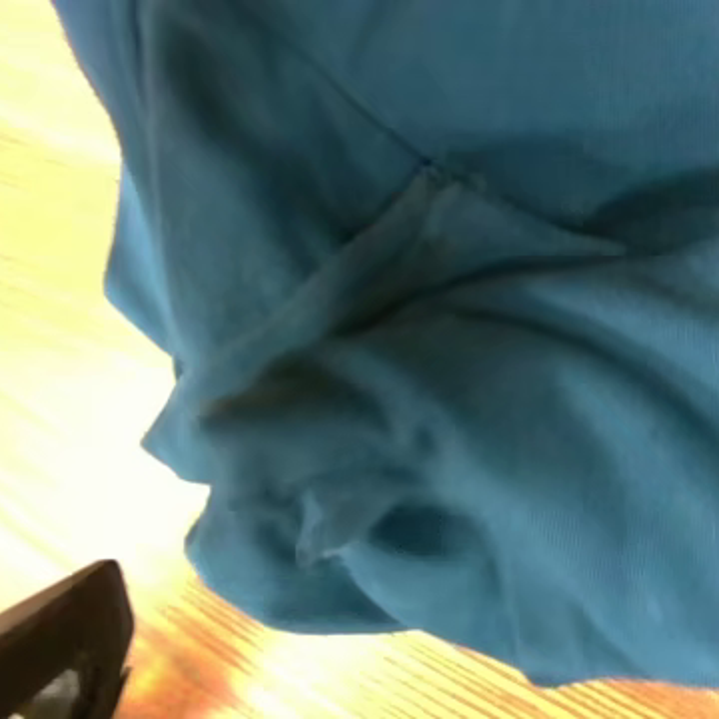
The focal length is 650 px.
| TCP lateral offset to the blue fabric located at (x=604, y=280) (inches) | 2.0 right |
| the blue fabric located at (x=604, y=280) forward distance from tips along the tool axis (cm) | 13.1 |
